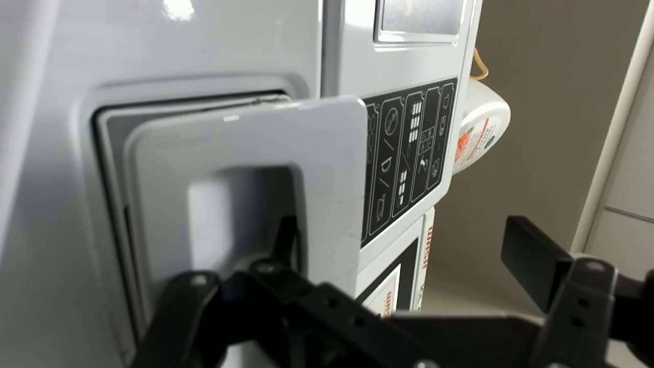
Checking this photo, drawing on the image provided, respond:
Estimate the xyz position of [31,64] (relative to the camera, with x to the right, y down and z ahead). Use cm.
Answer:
(-6.3, -2.6, 8.0)

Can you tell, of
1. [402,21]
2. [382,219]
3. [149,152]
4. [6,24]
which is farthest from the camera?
[382,219]

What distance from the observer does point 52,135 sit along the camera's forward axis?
0.367ft

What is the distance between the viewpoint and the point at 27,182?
0.360 feet

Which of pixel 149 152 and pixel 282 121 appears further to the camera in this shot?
pixel 282 121

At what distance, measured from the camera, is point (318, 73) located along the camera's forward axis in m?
0.18

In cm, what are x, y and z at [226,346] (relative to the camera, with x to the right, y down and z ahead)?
(-3.1, 4.9, 11.3)

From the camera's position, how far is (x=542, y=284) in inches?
5.13

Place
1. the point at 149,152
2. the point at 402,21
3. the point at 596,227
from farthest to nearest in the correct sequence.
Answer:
1. the point at 596,227
2. the point at 402,21
3. the point at 149,152

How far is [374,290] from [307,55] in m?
0.23

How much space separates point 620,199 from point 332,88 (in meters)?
1.68

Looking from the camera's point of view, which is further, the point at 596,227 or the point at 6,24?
the point at 596,227

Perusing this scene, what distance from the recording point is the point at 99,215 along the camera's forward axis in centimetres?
12.8

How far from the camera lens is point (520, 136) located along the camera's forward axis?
1.39 metres

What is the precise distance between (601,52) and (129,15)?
1438 mm

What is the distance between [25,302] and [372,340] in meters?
0.11

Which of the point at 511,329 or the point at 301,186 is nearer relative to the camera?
the point at 511,329

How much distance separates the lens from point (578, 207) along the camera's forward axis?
1.33 metres

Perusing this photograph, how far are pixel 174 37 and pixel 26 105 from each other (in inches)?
2.38

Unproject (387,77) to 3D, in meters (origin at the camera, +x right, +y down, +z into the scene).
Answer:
(0.036, -0.067, 0.234)

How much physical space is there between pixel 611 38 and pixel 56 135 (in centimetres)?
146.7

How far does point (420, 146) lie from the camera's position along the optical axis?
0.32 meters

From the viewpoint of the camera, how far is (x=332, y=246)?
0.526 feet
